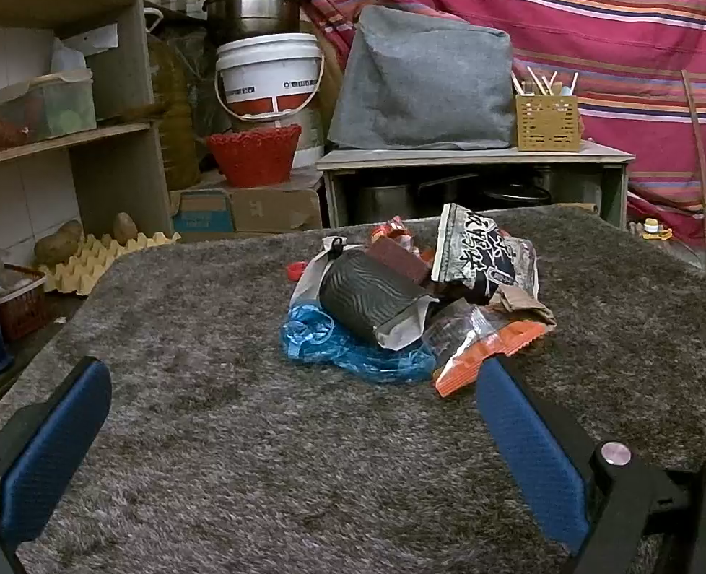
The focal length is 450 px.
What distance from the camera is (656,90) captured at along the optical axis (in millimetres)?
1181

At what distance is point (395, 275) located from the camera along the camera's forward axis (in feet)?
1.116

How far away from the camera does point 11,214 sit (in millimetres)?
743

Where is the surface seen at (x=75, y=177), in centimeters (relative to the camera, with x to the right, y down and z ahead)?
(-70.1, -27.3, 94.6)

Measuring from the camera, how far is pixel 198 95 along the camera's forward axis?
1196 millimetres

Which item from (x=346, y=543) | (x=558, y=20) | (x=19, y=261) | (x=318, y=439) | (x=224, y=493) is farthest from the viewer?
(x=558, y=20)

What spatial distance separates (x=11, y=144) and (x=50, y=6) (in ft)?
1.080

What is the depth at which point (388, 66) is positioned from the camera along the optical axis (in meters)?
1.021

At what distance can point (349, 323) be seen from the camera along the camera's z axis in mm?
322

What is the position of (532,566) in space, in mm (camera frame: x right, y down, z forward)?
(90, 134, 170)

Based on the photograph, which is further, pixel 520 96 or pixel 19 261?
pixel 520 96

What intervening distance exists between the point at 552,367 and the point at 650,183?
140.1cm

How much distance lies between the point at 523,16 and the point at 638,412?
132.4cm

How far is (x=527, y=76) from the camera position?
3.999 ft

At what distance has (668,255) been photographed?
1.520 ft

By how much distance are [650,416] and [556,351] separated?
0.104 m

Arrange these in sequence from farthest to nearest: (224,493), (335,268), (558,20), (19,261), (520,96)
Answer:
(558,20) → (520,96) → (19,261) → (335,268) → (224,493)

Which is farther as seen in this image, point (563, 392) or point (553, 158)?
point (553, 158)

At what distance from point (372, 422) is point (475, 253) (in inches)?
7.09

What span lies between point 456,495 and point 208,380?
0.692ft

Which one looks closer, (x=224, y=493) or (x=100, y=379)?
(x=100, y=379)

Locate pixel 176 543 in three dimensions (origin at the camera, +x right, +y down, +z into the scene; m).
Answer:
(-0.086, 0.137, 0.192)

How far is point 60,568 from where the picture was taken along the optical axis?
0.161 metres
